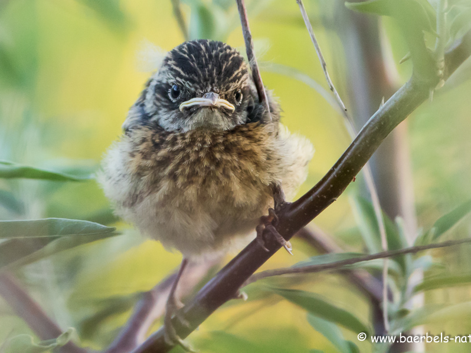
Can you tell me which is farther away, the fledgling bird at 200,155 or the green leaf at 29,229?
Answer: The fledgling bird.
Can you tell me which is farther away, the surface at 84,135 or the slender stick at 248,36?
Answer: The surface at 84,135.
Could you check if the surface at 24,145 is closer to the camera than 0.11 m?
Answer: No.
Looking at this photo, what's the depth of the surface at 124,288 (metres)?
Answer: 0.280 m.
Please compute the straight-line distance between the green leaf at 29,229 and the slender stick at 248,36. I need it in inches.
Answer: 3.4 in.
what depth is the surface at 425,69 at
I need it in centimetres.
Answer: 16.0 cm.
